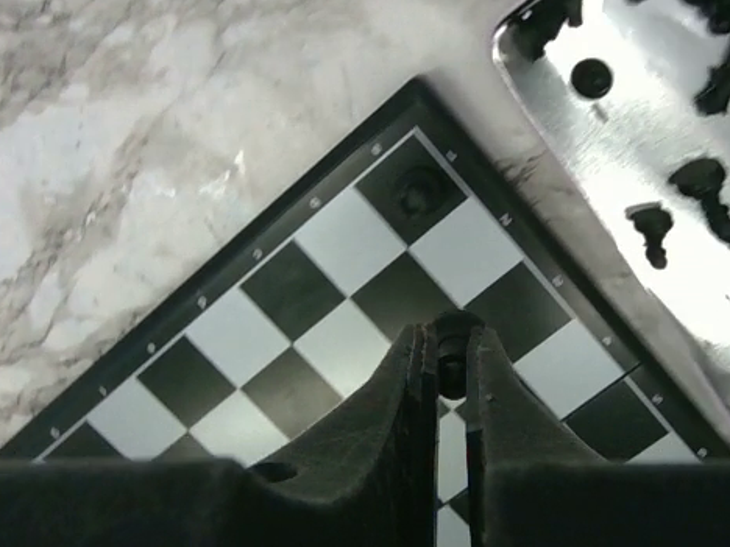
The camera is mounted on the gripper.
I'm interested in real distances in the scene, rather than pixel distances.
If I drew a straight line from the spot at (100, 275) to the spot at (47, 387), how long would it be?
Roughly 6.3 centimetres
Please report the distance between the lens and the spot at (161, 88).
Roughly 28.2 centimetres
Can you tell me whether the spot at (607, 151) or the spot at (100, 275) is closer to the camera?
The spot at (607, 151)
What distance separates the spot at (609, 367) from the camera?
Roughly 26.1 centimetres
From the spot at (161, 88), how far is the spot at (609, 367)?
Roughly 21.0 centimetres
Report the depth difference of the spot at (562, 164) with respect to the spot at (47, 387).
Roughly -7.7 centimetres
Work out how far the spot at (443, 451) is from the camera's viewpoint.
Roughly 12.7 centimetres
